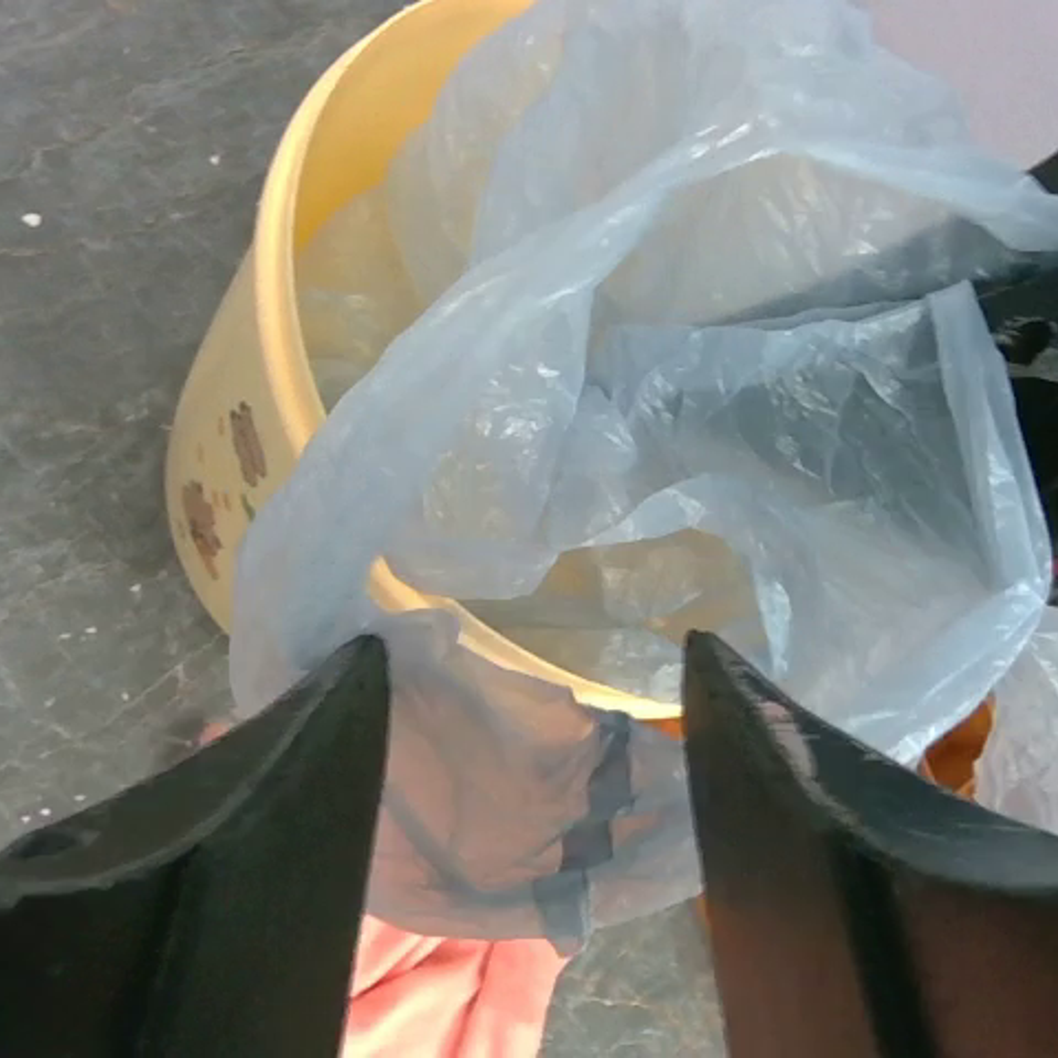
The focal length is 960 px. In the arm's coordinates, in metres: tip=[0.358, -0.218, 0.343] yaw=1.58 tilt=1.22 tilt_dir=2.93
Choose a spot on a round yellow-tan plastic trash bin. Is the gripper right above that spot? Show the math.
Round yellow-tan plastic trash bin: pixel (351, 142)
Going straight down, the gripper lands at: (162, 754)
Offset right in the image ≈ 0.001 m
Offset up in the image ≈ 0.168 m
Image right, in the arm's axes = (cos(yaw), sin(yaw)) = (cos(1.58), sin(1.58)) = (-0.009, 1.000)
Image up, in the arm's axes = (-sin(yaw), cos(yaw)) = (-1.000, -0.009)
Move = offset right × image right + offset up × image up = 0.001 × (-0.009, 1.000) + 0.168 × (-1.000, -0.009) = (-0.168, -0.001) m
Target = tip + move = (0.358, -0.218) + (-0.168, -0.001) = (0.190, -0.219) m
Length of the move = √((-0.168)² + (-0.001)²) = 0.168 m
Lined up (within 0.02 m)? 0.168 ≥ 0.02, so no
